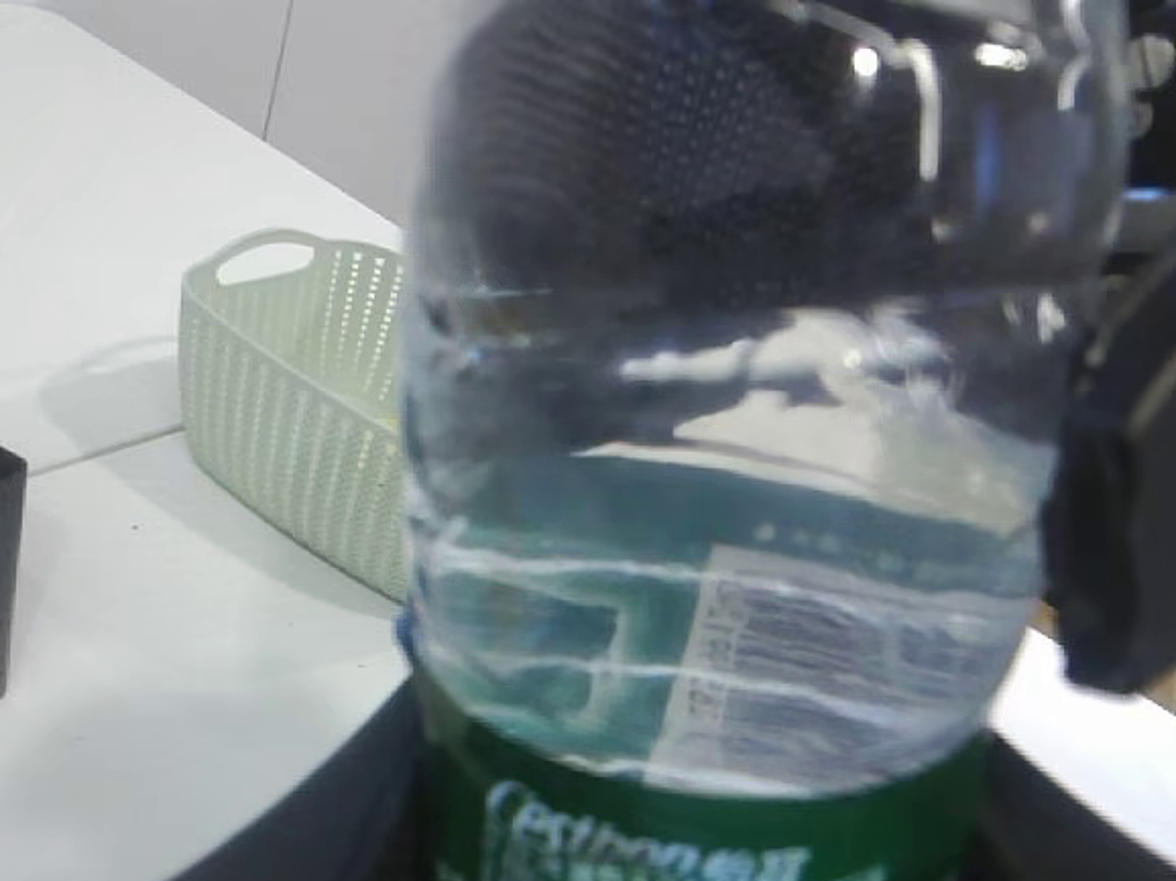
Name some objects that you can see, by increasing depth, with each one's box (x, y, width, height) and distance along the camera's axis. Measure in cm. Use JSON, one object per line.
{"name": "black object", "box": [0, 448, 26, 248], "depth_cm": 31.0}
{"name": "light green plastic basket", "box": [179, 230, 228, 368], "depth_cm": 42.9}

